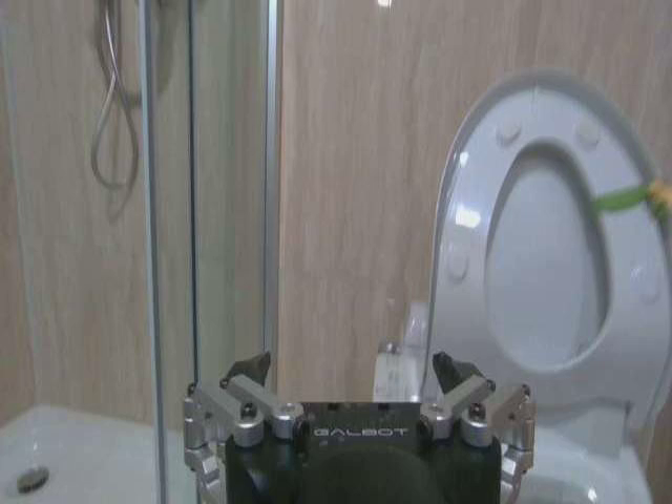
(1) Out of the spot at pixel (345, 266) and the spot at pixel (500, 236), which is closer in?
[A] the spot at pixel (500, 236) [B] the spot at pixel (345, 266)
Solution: A
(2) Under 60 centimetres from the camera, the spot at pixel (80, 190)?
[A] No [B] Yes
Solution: A
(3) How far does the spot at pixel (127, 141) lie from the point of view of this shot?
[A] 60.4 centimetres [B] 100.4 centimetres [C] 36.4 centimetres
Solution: B
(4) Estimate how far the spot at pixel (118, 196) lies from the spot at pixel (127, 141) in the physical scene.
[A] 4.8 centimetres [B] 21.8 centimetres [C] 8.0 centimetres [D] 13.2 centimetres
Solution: D
